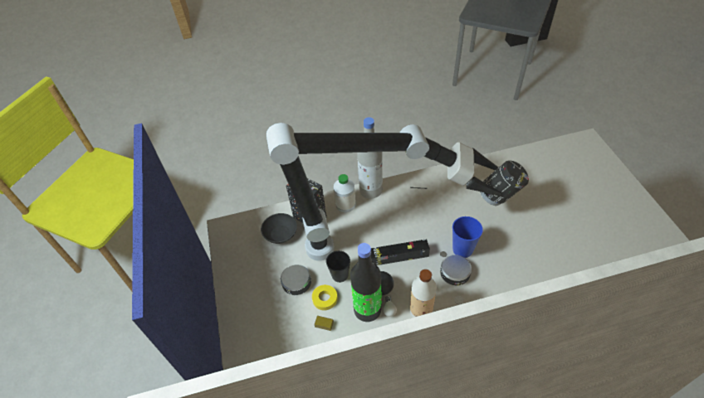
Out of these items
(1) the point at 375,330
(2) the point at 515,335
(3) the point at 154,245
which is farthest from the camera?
(3) the point at 154,245

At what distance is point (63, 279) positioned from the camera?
7.808 ft

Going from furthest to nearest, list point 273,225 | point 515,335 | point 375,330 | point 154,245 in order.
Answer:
point 273,225 → point 154,245 → point 515,335 → point 375,330

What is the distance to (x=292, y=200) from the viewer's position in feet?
4.958

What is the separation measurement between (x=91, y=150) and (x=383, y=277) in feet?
5.216

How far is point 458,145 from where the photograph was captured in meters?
1.419

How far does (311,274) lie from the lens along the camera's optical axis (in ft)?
4.789

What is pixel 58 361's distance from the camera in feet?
6.973

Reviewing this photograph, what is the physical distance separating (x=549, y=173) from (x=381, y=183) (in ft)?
1.836

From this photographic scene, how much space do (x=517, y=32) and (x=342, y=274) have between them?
6.363ft

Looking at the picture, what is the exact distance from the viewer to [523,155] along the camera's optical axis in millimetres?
1716

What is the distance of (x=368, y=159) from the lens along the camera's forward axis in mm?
1487

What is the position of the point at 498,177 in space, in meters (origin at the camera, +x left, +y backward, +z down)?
(-0.414, -1.423, -0.060)

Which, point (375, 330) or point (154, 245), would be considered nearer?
point (375, 330)

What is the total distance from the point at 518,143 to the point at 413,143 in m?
1.658

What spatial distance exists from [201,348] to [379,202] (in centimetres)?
68.3

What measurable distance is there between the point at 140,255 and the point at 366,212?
2.447 ft

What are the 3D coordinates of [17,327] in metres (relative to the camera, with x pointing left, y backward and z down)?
(1.482, -2.233, 0.572)

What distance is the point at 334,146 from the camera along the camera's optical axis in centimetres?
121.1

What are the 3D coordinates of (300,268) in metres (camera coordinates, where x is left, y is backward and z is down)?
(0.146, -1.435, 0.198)

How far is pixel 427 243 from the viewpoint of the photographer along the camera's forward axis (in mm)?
1456

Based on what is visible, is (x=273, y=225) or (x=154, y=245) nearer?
(x=154, y=245)

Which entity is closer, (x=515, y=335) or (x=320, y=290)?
(x=515, y=335)
